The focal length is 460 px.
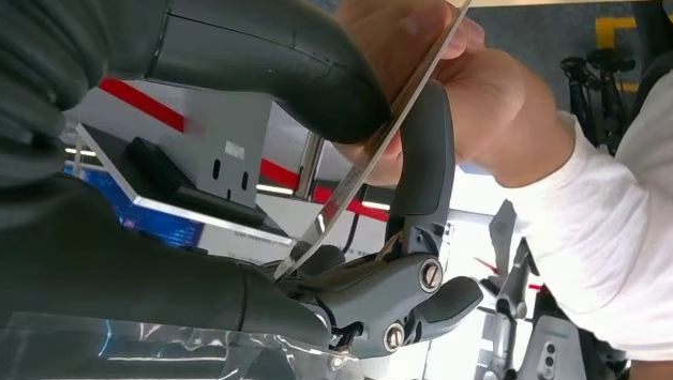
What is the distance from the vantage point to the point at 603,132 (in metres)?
1.652

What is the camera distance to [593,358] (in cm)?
128.8

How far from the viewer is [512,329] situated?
60.92 inches

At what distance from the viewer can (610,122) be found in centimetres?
161.4

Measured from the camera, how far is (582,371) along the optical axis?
125.9cm

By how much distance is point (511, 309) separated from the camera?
1568mm

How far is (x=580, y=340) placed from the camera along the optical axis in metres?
1.308
